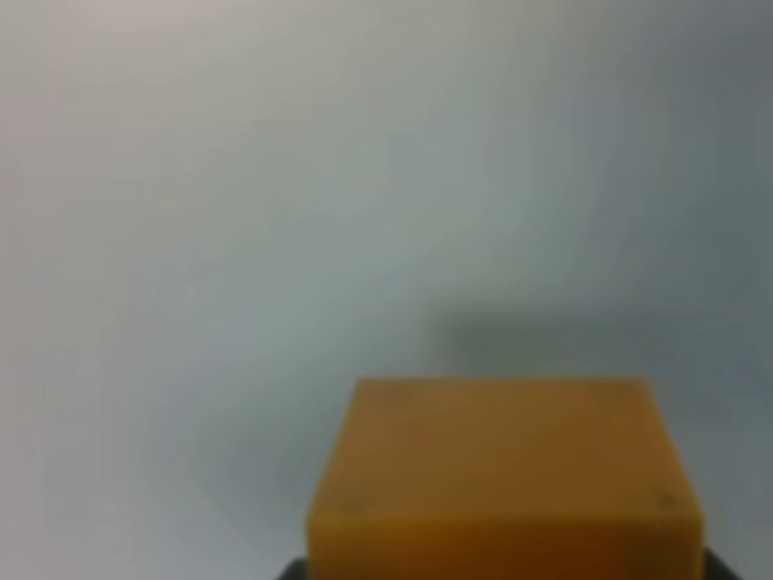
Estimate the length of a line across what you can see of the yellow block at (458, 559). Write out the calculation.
Actual size ~ 4.3 cm
Edges: (309, 559), (702, 559)
Size in the image = 702 - 309 = 393 px
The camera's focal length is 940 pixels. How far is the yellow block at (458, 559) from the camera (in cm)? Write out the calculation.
Distance = focal length * actual size / size in the image = 940 * 4.3 / 393 = 10.3 cm
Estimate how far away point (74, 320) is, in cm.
16.1
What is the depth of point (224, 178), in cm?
15.4
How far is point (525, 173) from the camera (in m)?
0.157
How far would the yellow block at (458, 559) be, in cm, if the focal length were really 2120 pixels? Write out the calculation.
Distance = focal length * actual size / size in the image = 2120 * 4.3 / 393 = 23.2 cm
